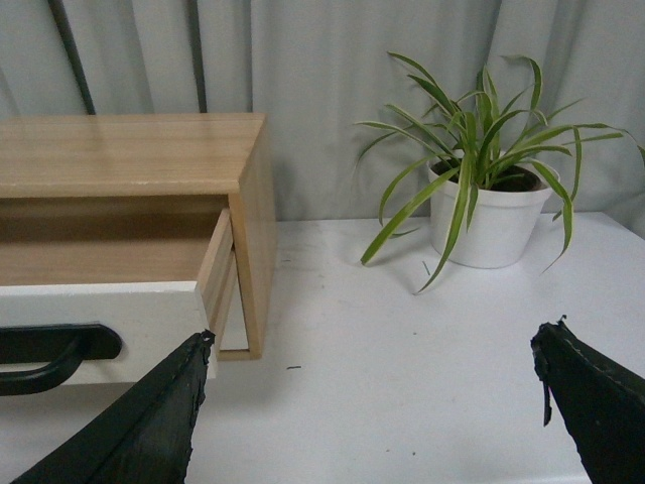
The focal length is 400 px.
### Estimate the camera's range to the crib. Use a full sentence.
This image doesn't seem to have a crib in it.

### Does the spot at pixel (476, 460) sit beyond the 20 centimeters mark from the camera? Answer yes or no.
Yes.

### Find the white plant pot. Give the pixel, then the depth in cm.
(489, 227), 53.8 centimeters

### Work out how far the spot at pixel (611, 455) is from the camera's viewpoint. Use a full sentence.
In camera coordinates, the spot at pixel (611, 455) has a depth of 7.7 centimeters.

